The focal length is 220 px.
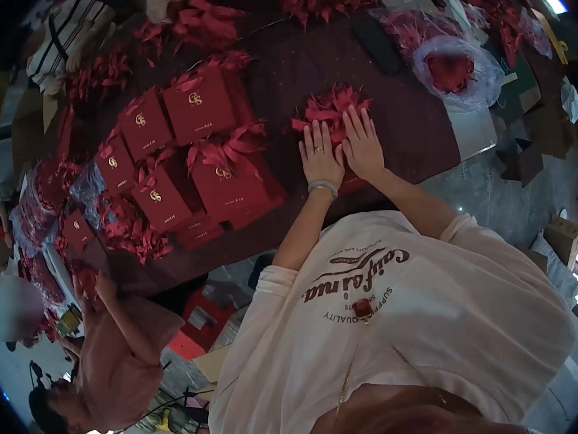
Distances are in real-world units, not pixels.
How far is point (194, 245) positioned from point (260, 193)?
0.928 ft

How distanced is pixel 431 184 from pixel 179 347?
2.089m

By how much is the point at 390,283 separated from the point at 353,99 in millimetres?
418

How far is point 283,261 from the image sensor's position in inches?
14.21

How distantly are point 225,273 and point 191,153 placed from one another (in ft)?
4.125

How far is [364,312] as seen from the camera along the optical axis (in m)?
0.211

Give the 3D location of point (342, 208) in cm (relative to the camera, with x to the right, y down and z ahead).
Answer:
(14.2, -2.3, 58.0)

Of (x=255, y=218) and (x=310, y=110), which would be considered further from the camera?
(x=255, y=218)

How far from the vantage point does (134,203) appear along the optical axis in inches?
22.51

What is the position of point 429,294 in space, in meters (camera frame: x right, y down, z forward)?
(0.133, 0.074, 0.171)

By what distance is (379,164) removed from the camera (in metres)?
0.439

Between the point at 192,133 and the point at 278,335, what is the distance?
0.421 m

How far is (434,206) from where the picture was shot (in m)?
0.323

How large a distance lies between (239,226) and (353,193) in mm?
311

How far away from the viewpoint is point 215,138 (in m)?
0.439

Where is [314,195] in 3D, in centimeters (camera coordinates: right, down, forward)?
(5.1, -4.3, 44.8)

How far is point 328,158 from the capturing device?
452 mm

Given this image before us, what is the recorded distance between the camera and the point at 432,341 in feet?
0.428

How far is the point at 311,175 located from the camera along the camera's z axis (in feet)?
1.552
